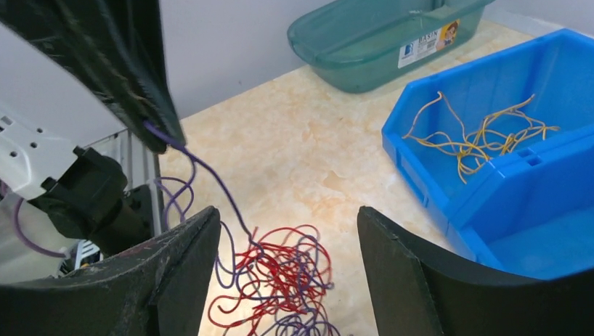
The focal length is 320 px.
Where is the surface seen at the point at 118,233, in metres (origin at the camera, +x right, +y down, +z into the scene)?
(-0.230, 0.084, 0.402)

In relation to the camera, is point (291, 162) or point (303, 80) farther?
point (303, 80)

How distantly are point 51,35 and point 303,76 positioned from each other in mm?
576

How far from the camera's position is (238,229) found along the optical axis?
1.392ft

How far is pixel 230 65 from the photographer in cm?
67.0

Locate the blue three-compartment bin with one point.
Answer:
(426, 160)

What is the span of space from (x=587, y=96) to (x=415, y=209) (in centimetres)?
23.1

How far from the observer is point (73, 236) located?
37.4 cm

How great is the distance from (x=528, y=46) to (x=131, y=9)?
16.58 inches

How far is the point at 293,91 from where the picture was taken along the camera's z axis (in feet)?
2.040

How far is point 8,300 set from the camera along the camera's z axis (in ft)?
0.137

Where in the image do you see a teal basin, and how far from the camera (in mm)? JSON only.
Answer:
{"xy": [368, 37], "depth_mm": 697}

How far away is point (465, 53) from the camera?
572 millimetres

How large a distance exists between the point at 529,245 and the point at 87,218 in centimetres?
47.6

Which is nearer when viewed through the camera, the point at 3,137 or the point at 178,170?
the point at 3,137

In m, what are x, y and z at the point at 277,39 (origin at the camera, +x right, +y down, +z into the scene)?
(-0.043, -0.275, 0.673)

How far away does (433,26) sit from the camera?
0.509m

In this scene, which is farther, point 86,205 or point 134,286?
point 86,205

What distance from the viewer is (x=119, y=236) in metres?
0.405
